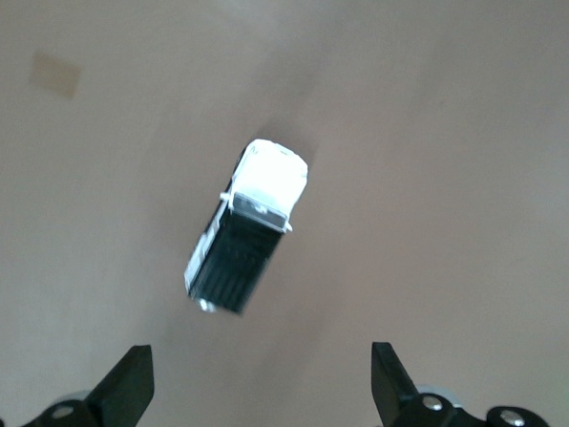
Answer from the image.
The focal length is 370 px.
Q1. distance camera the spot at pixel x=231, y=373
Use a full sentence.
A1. From the viewpoint of this photo, the spot at pixel x=231, y=373 is 0.336 meters away.

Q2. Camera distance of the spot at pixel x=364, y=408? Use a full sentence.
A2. From the look of it, the spot at pixel x=364, y=408 is 0.370 meters from the camera.

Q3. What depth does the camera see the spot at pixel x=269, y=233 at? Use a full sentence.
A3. Along the camera's viewing axis, the spot at pixel x=269, y=233 is 0.265 meters out.

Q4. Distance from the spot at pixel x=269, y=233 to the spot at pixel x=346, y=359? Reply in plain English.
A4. Straight-line distance, the spot at pixel x=346, y=359 to the spot at pixel x=269, y=233: 0.167 meters.

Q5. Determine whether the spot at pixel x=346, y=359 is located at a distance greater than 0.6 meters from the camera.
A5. nope

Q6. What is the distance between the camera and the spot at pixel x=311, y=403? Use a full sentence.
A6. The camera's distance to the spot at pixel x=311, y=403 comes out to 0.358 meters.

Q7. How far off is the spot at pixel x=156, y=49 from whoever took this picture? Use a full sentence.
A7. From the viewpoint of this photo, the spot at pixel x=156, y=49 is 0.256 meters away.

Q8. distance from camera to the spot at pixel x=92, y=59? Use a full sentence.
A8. Measured from the camera, the spot at pixel x=92, y=59 is 0.252 meters away.

